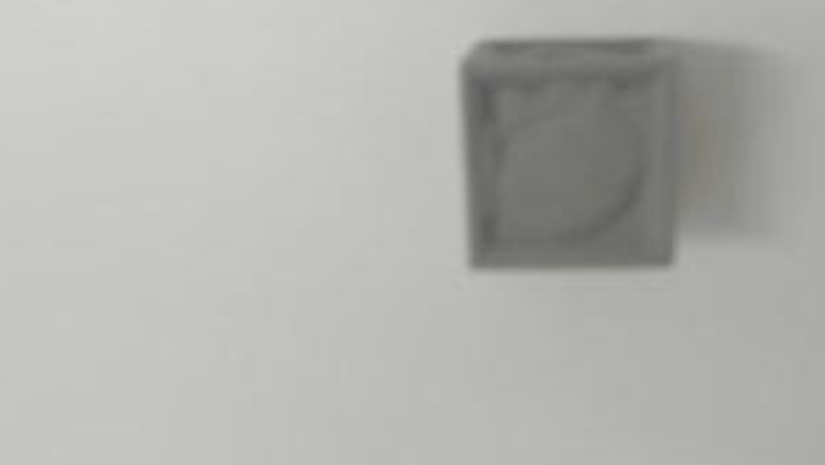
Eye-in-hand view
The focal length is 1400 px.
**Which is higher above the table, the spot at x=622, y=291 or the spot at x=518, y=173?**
The spot at x=518, y=173.

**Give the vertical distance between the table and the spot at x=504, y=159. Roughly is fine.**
~2 inches.

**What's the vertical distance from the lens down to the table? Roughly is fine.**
~16 inches.

